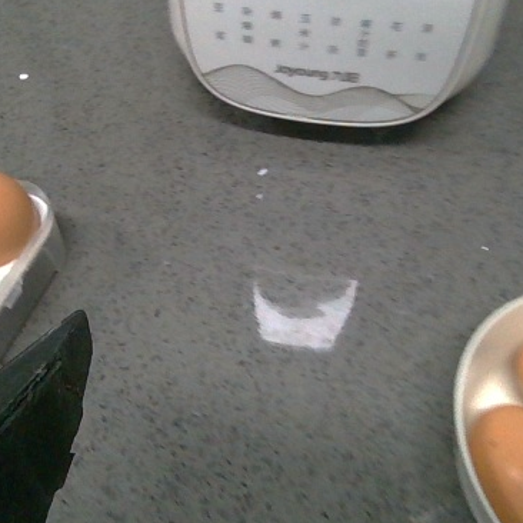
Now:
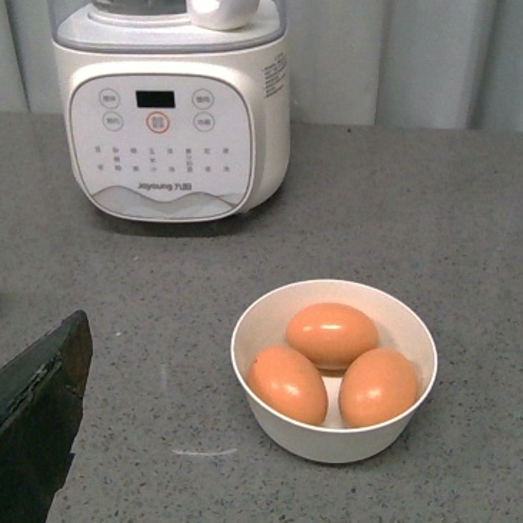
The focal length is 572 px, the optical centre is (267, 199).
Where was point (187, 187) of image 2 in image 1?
[352, 79]
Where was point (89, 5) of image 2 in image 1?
out of view
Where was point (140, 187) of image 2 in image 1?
[278, 71]
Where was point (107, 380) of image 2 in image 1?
[236, 393]
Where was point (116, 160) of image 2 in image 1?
[246, 27]
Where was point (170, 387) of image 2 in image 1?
[330, 419]
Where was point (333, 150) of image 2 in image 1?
out of view
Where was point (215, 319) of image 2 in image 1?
[386, 298]
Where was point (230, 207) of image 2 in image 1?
[411, 112]
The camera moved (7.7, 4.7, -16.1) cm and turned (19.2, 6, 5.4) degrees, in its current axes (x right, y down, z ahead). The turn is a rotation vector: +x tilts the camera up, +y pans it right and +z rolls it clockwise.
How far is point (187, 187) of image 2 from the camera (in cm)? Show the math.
In image 1: (352, 79)
Lens distortion: small
Without the rotation = (352, 79) rotated by (-19.2, -6, -5.4) degrees = (288, 268)
Shift in x = 288 − 187 = 101 px
Pixels from centre = 288 − 267 = 21 px
Depth = (focal length × move right − pixels from centre × move ahead) ÷ shift = (572 × 7.7 − 21 × (-16.1)) ÷ 101 = (4404.4 − (-338.1)) ÷ 101 = 4742.5 ÷ 101 = 47.0 cm
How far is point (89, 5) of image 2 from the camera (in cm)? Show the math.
In image 1: out of view, so can't triangulate
Estimated depth ≈ 49.0 cm
